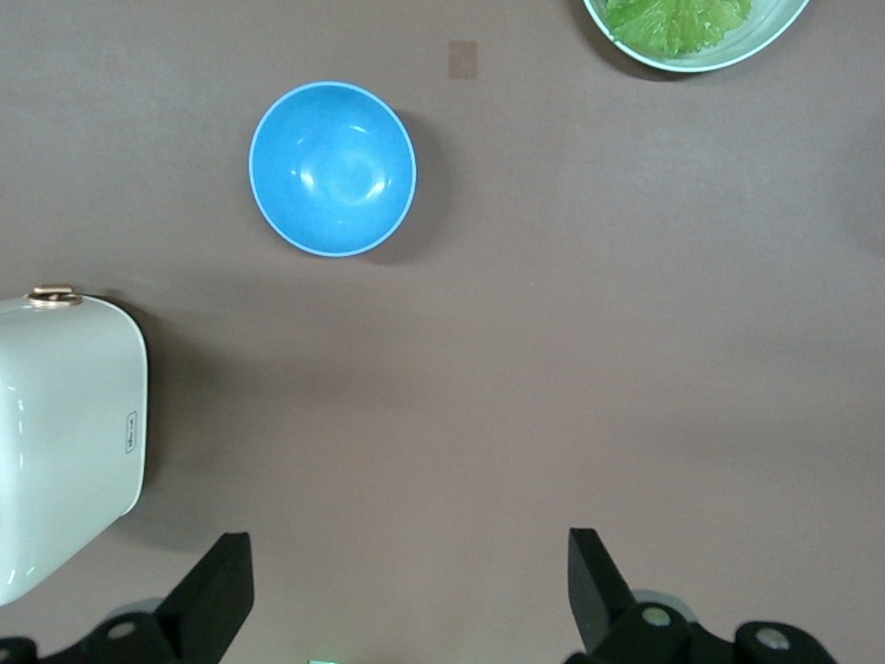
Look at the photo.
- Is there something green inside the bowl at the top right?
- Yes, there is.
- For the fingertips to meet the blue bowl at x=331, y=168, what sideways, vertical and forward/back shift is required in m? Tell me briefly.
- Roughly 0.092 metres left, 0.184 metres up and 0.324 metres forward.
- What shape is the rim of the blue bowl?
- Round, like a circle
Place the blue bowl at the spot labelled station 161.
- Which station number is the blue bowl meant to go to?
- The blue bowl should go to station 161.
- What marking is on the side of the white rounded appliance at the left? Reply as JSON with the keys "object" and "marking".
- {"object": "white rounded appliance", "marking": "small outlined rectangular label"}
